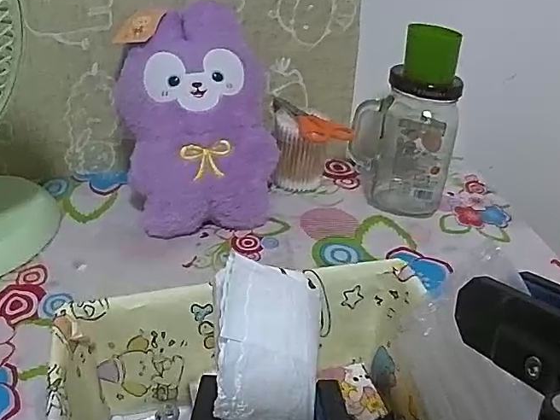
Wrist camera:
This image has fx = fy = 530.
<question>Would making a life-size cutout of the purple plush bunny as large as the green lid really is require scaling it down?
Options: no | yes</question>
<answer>yes</answer>
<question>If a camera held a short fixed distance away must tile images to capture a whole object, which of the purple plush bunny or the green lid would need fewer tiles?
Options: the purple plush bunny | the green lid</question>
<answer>the green lid</answer>
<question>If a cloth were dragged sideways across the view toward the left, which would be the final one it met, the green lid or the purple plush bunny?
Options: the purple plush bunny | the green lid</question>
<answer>the purple plush bunny</answer>
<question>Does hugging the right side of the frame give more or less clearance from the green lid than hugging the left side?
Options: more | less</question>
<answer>less</answer>
